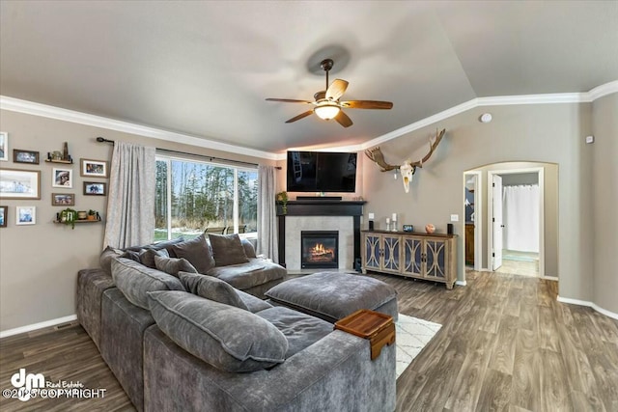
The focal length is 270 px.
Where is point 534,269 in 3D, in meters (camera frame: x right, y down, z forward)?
(4.80, 1.36, 5.76)

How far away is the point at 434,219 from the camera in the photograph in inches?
194

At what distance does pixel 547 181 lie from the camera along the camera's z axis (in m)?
5.16

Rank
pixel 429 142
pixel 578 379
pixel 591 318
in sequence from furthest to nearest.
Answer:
pixel 429 142 → pixel 591 318 → pixel 578 379

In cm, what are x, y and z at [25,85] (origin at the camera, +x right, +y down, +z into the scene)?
(-279, -119, 267)

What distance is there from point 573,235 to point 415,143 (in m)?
2.69

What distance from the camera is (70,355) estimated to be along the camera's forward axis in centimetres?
252

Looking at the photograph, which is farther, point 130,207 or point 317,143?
point 317,143

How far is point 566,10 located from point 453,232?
3171 mm

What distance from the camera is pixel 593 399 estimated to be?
1.92m

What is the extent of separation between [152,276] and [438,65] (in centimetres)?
371

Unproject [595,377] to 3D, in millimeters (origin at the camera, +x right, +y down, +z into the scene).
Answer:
(2295, 1378, 2168)

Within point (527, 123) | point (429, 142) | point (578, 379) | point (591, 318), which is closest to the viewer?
point (578, 379)

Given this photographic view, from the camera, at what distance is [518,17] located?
2488 millimetres

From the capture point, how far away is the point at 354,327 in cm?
157

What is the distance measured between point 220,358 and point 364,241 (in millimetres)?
4530

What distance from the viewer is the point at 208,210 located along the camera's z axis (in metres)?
4.86

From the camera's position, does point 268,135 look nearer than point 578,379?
No

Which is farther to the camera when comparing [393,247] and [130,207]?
[393,247]

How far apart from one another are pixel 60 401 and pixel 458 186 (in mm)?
5429

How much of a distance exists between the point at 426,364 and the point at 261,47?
322 cm

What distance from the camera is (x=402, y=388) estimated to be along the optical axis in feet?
6.73

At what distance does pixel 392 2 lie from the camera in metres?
2.23
